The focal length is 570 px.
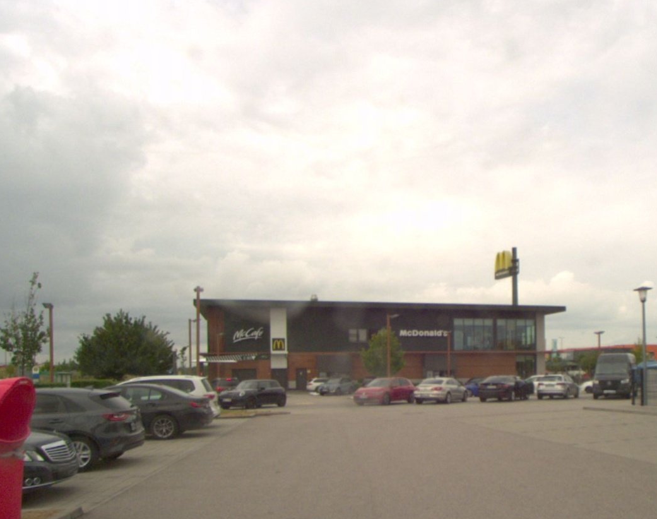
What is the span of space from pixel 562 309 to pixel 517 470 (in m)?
60.9

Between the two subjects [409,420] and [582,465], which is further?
[409,420]

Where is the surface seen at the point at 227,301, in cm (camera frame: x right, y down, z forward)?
(-954, 444, 5956)

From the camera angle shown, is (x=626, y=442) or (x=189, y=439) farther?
(x=189, y=439)

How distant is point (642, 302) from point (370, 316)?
45249 millimetres

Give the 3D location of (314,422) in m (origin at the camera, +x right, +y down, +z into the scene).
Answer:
(-0.41, 5.50, 19.19)

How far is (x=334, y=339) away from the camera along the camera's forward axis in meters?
61.9

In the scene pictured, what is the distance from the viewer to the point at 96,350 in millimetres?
42681

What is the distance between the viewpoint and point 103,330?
143ft

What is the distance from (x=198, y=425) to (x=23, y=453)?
9.42 m

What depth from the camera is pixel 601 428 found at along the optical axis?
42.8 feet

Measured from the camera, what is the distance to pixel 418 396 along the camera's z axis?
28.4 meters

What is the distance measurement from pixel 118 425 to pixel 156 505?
316 centimetres

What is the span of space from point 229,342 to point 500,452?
5224cm

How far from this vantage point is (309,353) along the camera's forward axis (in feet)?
201

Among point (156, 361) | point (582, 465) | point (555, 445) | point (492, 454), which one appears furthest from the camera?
point (156, 361)

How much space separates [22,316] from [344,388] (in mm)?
28321

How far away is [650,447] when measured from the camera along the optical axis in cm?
977

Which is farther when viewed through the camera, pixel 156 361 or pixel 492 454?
pixel 156 361

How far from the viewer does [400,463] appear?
9.74 metres

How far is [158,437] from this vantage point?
577 inches

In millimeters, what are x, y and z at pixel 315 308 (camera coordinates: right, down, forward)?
(-1002, 5373, 62247)

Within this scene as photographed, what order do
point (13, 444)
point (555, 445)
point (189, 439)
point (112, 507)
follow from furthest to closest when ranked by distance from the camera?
1. point (189, 439)
2. point (555, 445)
3. point (112, 507)
4. point (13, 444)
